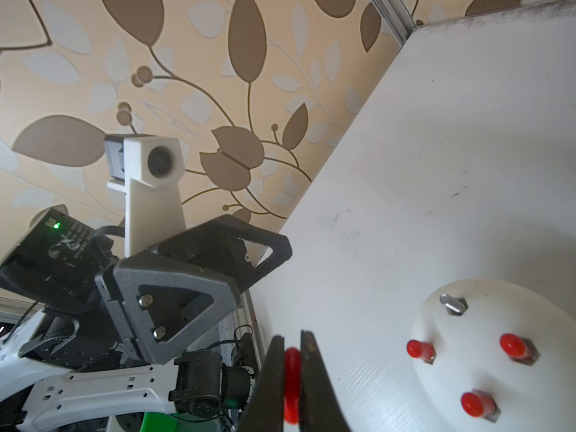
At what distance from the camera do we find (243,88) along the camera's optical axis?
0.53m

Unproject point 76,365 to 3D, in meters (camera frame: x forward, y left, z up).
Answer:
(0.272, 0.235, -0.155)

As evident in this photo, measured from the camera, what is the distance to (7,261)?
19.7 cm

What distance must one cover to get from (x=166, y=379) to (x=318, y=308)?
0.884 feet

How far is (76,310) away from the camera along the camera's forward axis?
229 mm

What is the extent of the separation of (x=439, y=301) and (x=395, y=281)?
15.2 cm

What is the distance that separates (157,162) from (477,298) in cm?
25.8

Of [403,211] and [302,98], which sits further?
[302,98]

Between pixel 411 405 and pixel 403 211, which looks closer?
pixel 411 405

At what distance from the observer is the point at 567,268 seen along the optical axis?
223 millimetres

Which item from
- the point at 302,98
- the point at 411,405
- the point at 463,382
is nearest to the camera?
the point at 463,382

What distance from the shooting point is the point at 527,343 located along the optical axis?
150 millimetres

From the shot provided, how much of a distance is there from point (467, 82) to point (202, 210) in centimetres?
59.1

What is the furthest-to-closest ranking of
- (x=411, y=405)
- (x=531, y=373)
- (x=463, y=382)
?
(x=411, y=405), (x=463, y=382), (x=531, y=373)

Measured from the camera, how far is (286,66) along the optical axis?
1.776ft

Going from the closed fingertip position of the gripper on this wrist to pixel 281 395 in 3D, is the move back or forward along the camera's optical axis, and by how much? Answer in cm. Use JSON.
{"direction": "back", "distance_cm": 3.4}

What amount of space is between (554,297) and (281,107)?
0.54m

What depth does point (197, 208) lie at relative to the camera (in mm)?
624

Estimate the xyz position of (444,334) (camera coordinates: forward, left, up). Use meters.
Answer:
(0.183, -0.117, -0.082)

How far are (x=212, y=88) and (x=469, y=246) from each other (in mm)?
527

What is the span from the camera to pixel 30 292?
20.6 cm

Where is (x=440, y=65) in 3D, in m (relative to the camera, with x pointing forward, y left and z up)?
(0.427, -0.272, 0.251)

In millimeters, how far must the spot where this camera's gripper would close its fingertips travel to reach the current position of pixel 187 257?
111

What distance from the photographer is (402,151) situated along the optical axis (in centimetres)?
42.0

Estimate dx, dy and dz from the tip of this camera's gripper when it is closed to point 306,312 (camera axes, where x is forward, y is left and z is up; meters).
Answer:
(0.359, -0.034, -0.118)

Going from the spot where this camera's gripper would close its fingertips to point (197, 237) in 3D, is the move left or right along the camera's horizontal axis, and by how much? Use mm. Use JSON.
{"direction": "left", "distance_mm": 71}
